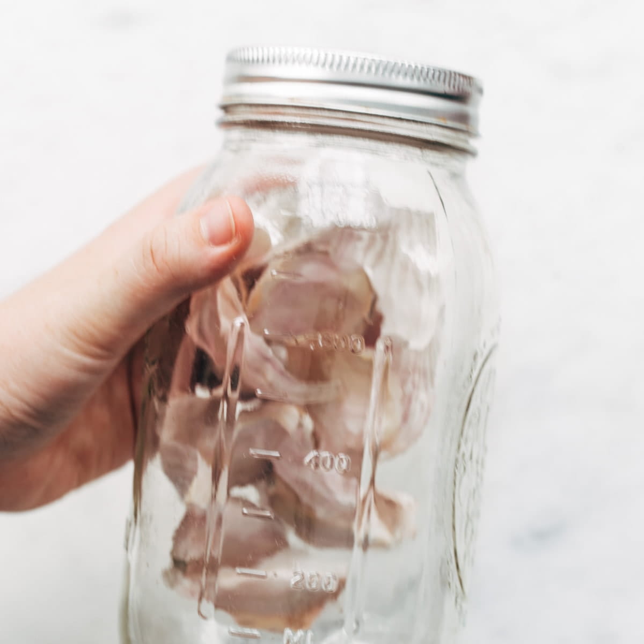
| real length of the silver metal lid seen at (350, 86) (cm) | 7.1 |
